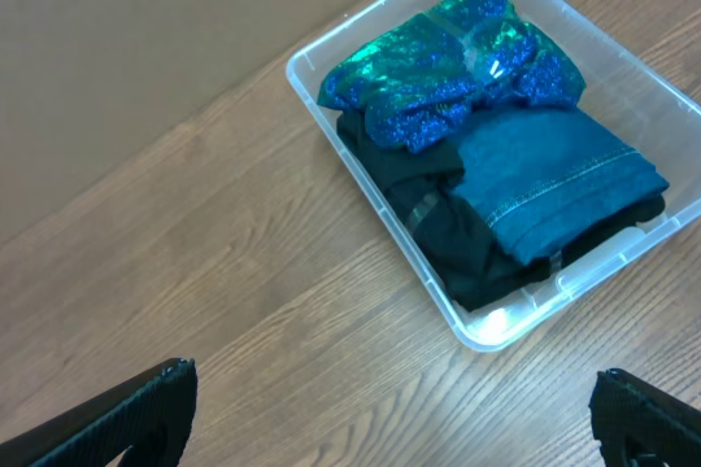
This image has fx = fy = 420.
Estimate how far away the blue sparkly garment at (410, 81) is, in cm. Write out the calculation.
True size: about 24.1 cm
Edges: (325, 106), (550, 41)
Apparent size = sqrt((550 - 325)^2 + (106 - 41)^2) = 234 px
Distance from the camera = focal length * true size / apparent size = 420 * 24.1 / 234 = 43.3 cm
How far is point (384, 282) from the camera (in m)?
0.497
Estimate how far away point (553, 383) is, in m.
0.421
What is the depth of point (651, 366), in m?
0.409
